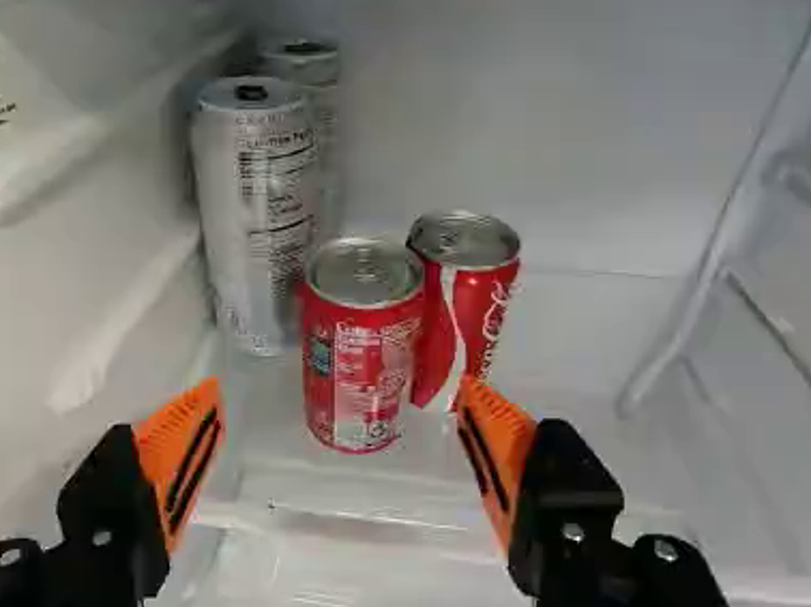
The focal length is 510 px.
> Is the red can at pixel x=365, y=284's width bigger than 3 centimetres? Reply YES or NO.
YES
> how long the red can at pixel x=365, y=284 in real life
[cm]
~10.9 centimetres
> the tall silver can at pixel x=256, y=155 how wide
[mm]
~62 millimetres
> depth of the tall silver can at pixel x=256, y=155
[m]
~0.251 metres
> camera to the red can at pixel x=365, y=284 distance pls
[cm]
~23.3 centimetres
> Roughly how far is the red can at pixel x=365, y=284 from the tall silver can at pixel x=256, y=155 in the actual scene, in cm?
~8.5 centimetres
